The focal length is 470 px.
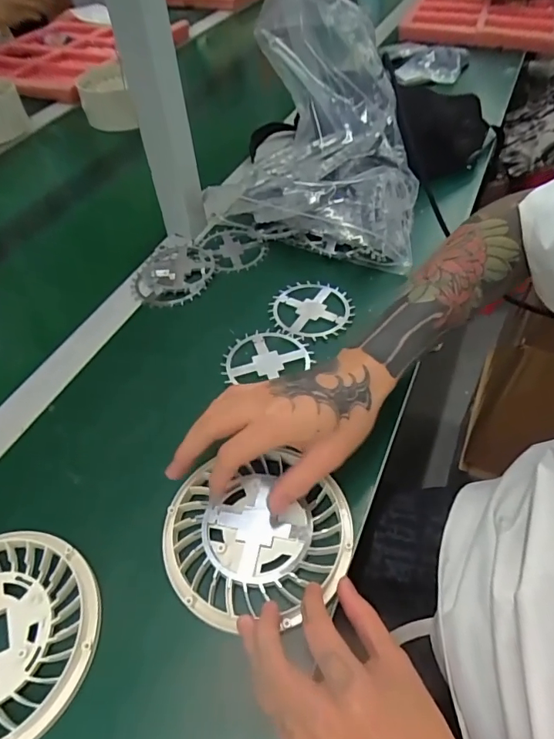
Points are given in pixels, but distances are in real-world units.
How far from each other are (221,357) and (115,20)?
300 millimetres

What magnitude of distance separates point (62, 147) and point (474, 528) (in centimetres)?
98.4

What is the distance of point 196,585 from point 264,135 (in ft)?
2.240

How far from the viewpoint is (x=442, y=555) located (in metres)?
0.411

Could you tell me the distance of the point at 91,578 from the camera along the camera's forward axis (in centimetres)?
32.4

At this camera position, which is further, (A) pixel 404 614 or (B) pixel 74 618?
(A) pixel 404 614

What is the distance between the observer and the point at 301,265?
21.33 inches

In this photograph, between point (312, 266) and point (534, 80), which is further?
point (534, 80)

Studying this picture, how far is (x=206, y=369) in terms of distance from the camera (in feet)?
1.473

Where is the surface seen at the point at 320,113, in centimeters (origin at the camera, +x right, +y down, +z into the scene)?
(4.9, -28.8, 52.8)

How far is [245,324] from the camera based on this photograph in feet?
1.585

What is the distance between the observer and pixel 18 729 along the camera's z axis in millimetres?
267

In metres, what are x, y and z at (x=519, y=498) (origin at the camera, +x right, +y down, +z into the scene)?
(0.213, 0.113, 0.412)

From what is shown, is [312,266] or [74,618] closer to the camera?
[74,618]

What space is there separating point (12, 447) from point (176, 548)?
7.40 inches

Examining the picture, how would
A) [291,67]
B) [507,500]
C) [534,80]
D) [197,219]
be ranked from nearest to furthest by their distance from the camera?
1. [507,500]
2. [291,67]
3. [197,219]
4. [534,80]

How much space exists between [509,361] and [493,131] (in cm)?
35.5

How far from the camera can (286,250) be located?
1.868 feet

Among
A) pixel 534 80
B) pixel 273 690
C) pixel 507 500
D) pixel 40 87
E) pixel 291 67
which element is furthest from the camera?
pixel 534 80

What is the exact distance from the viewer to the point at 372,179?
508 millimetres

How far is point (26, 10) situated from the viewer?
1133mm

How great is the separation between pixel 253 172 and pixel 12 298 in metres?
0.482

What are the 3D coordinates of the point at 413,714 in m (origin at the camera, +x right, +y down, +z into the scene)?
(0.075, 0.191, 0.259)
